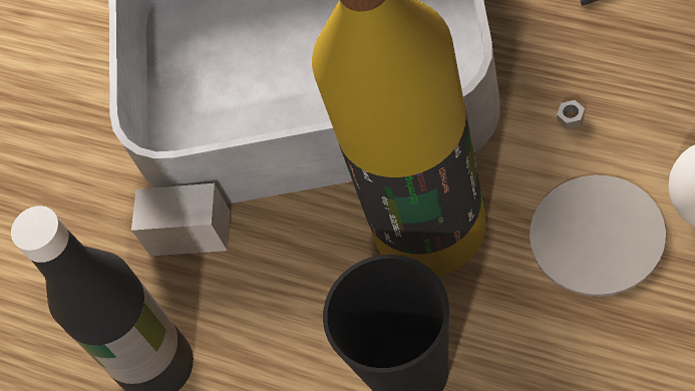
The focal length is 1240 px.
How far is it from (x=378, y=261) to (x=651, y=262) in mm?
216

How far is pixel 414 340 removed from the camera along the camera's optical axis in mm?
912

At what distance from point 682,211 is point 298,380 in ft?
1.004

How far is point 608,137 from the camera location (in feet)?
3.177

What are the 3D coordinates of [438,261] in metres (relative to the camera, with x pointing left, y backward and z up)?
(-0.068, -0.918, -0.049)

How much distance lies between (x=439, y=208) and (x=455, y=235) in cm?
5.0

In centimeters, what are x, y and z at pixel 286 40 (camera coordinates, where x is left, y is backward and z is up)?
(5.3, -106.8, 13.4)

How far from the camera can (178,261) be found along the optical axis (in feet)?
3.236

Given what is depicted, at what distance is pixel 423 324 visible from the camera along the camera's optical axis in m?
0.892

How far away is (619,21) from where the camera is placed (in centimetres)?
101.8

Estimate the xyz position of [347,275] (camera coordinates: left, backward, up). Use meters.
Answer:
(0.000, -0.830, -0.054)

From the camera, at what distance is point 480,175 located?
97.3cm

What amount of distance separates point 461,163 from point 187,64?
1.111ft

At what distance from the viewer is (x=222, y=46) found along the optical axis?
107.8 centimetres

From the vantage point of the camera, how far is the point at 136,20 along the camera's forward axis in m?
1.076

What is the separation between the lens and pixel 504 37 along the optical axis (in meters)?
1.032
